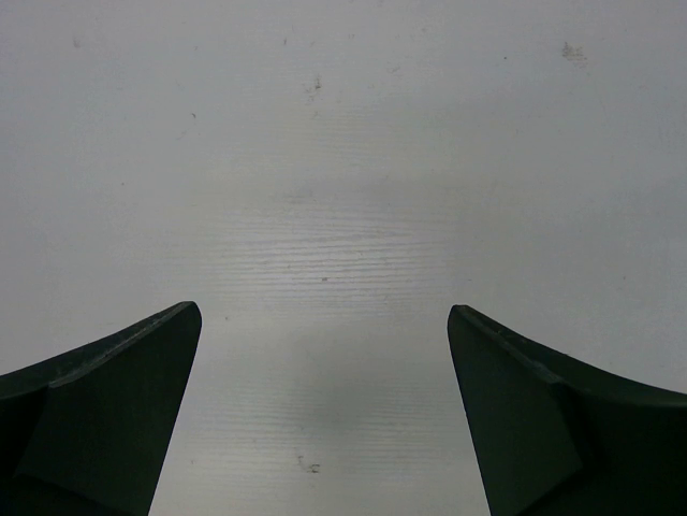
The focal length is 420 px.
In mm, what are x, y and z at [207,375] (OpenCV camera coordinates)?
(-91, 77, 290)

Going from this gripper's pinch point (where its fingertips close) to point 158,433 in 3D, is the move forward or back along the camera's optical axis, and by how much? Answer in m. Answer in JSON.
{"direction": "back", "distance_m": 0.033}

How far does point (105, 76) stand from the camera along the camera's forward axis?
0.315 meters

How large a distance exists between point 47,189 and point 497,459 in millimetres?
342

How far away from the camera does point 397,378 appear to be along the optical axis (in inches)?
11.32

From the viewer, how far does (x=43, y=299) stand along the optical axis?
0.978ft

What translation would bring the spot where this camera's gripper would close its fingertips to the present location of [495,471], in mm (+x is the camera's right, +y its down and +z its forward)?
(46, 36, -43)

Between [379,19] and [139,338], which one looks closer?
[139,338]

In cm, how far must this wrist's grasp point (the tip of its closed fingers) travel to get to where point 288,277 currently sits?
15.0

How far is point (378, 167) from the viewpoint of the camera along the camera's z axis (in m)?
0.304

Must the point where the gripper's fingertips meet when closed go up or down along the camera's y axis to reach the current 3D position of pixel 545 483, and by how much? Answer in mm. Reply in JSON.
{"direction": "down", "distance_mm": 26}

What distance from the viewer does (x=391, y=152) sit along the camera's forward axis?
30.5 centimetres

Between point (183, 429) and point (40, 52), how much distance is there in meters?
0.304

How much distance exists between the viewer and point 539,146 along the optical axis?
0.303 metres

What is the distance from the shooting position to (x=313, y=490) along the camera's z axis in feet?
0.921

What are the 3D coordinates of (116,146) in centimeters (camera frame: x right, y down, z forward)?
(-16.5, -8.8, 30.9)

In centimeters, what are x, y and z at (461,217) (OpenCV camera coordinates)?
(8.7, -3.4, 29.9)

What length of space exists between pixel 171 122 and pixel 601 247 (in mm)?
325

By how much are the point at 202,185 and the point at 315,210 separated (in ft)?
0.277

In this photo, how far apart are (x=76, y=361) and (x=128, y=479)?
0.108 ft

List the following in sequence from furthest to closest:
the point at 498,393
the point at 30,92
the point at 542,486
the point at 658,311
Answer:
the point at 30,92 > the point at 658,311 > the point at 498,393 > the point at 542,486

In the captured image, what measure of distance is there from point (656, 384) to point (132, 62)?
0.444m

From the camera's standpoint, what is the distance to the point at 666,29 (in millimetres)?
311

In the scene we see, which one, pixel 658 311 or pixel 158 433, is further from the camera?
pixel 658 311

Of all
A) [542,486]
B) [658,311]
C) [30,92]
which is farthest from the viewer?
[30,92]

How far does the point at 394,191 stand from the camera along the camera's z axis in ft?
0.990

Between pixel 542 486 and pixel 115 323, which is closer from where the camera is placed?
pixel 542 486
